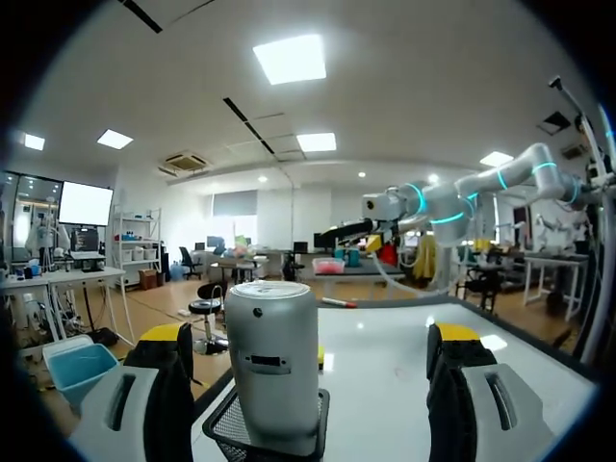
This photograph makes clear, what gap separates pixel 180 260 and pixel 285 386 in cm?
582.9

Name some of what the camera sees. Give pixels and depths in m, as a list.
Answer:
- probe (271, 361): 0.080 m

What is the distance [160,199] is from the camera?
3.977 meters

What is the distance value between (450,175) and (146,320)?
6.188 m

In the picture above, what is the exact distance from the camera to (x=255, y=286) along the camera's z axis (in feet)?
0.326

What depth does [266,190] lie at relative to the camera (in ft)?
16.832

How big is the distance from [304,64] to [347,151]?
7.353 feet

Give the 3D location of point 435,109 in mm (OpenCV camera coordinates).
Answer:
(1565, -1642, 1861)

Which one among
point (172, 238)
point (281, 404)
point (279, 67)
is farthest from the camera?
point (172, 238)

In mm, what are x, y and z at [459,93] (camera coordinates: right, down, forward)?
(1685, -1655, 1420)

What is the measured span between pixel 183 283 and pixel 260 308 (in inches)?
194.00

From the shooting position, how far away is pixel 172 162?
3177 mm

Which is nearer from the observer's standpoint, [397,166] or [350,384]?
[350,384]

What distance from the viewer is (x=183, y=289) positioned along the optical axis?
3405 mm

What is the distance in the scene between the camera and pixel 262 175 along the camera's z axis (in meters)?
4.424

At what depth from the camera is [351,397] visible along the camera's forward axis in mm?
223

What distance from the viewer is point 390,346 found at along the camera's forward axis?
1.222 ft

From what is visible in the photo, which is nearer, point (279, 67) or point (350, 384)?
point (350, 384)
